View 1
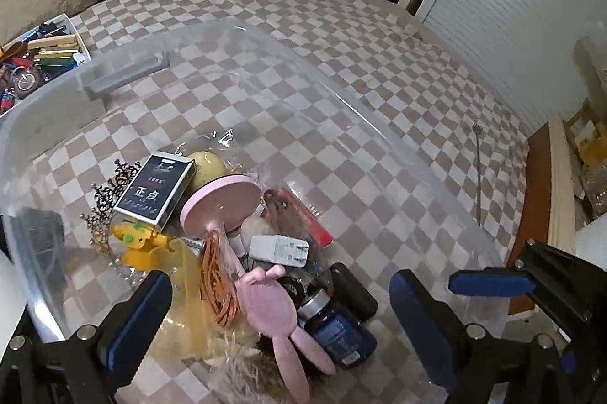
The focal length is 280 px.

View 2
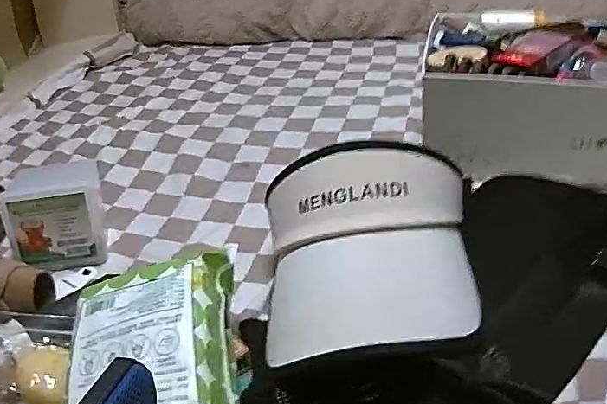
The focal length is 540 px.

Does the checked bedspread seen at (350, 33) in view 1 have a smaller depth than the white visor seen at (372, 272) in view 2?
nope

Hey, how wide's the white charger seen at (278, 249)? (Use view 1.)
2.9cm

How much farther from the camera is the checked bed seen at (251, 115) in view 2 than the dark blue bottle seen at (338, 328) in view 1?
44.8cm

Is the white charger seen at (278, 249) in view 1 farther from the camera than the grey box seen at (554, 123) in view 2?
nope

